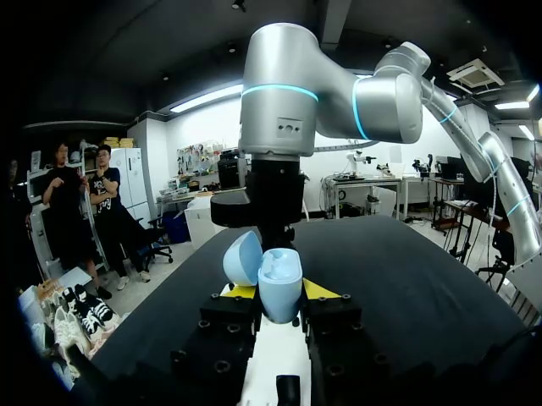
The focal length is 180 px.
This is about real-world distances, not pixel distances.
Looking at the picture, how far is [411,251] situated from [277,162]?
0.387 metres

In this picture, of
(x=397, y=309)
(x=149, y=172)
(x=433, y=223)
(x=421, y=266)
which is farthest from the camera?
(x=149, y=172)

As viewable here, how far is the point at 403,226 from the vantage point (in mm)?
505

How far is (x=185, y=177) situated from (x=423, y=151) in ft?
15.770

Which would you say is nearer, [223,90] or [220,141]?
[223,90]

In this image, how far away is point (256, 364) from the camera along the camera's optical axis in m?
0.150

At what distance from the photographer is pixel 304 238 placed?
0.530 m

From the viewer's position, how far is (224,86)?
240.4 centimetres

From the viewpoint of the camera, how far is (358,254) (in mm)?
395

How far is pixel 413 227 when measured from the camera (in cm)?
218.6

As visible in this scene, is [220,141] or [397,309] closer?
[397,309]

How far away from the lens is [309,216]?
3.214 meters

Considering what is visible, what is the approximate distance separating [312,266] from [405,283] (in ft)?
0.654

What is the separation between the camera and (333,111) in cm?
18.0

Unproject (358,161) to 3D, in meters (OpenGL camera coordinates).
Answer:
(1.172, 0.796, -2.533)

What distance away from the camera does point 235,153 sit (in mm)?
2682

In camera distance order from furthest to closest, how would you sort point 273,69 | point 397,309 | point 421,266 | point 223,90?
point 223,90
point 421,266
point 397,309
point 273,69

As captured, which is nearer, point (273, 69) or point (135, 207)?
point (273, 69)

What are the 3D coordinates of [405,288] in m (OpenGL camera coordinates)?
(0.215, -0.134, -0.241)

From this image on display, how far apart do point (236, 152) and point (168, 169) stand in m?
1.859

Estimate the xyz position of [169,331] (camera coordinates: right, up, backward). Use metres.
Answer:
(-0.183, -0.190, -0.196)

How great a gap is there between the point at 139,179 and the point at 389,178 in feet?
13.597

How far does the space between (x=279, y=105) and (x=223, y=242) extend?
19.41 inches
